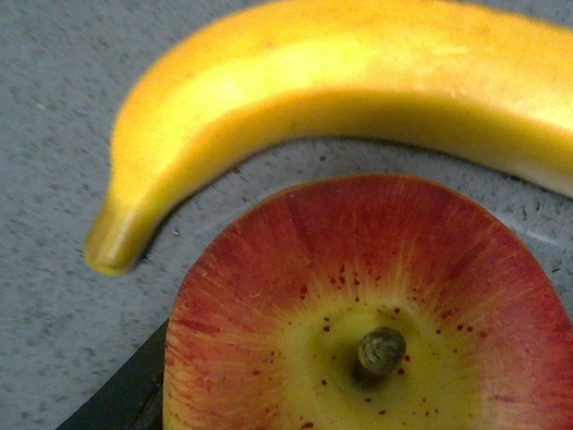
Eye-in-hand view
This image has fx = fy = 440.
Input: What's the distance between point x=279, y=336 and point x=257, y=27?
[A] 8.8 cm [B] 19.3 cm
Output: A
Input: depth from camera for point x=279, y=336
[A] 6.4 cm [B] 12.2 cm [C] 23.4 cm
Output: A
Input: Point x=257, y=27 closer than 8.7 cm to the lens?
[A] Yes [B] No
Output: B
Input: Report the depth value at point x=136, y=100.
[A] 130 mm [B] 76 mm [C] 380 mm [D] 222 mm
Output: A
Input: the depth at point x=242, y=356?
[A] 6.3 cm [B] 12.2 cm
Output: A
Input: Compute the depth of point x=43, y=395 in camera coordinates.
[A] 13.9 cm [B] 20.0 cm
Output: A
